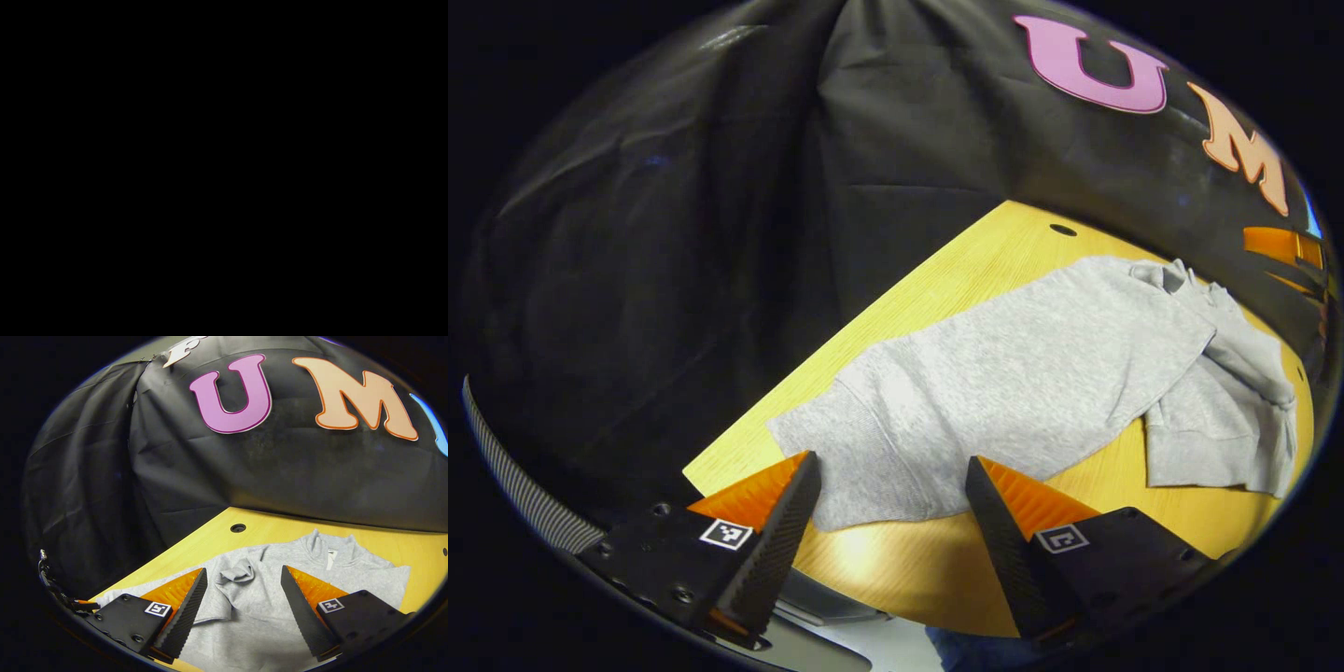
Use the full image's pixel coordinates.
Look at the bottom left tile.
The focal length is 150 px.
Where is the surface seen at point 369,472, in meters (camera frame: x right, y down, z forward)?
(0.365, -0.100, 0.238)

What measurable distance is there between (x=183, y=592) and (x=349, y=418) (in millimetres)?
478

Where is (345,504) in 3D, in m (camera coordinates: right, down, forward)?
(0.336, 0.001, 0.316)

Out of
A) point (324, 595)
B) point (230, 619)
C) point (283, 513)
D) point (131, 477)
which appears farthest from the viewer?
point (131, 477)

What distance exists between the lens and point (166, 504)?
655mm

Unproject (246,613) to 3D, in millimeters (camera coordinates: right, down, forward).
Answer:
(31, 214, 189)

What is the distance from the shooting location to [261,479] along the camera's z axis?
44.9 centimetres

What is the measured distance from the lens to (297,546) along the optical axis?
12.51 inches

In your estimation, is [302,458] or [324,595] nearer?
[324,595]

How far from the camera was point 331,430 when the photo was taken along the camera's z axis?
25.7 centimetres

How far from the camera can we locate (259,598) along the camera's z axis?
21.9 centimetres

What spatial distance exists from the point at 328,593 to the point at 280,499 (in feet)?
1.309

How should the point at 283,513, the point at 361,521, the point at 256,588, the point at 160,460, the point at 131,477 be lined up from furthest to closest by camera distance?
the point at 131,477, the point at 160,460, the point at 283,513, the point at 361,521, the point at 256,588

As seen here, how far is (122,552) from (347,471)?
1.037 m

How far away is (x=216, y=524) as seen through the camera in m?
0.528

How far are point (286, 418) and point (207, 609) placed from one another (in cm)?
51.9

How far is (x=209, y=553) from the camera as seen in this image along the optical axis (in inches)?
15.23

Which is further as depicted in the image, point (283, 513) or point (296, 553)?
point (283, 513)

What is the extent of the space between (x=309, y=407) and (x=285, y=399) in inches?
2.73

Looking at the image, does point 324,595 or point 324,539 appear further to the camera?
point 324,539

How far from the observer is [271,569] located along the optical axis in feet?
0.944

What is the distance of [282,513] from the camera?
48.1 cm

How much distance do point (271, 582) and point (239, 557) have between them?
111 mm
